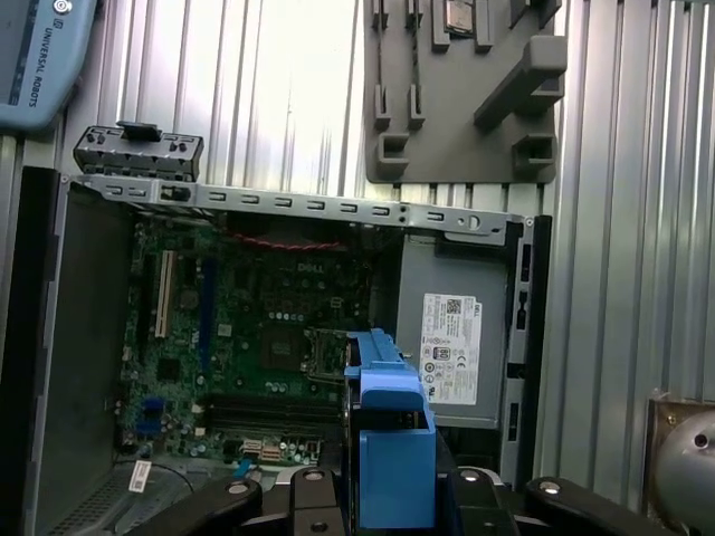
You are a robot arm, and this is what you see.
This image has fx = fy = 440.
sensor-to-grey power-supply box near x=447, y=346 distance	316 mm
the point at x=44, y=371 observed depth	292 mm
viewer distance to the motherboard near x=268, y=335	449 mm
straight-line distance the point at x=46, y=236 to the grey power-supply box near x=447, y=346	282 mm
